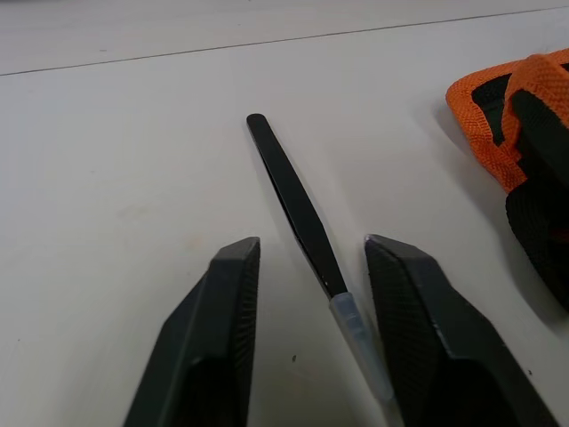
the point at (x=384, y=406)-to-point at (x=485, y=151) depth gap	49 millimetres
the point at (x=45, y=405) distance from the point at (x=485, y=151)	149 millimetres
distant one of the point at (x=473, y=284), the point at (x=45, y=405)	The point at (x=473, y=284)
the point at (x=52, y=395) camera depth	75 millimetres
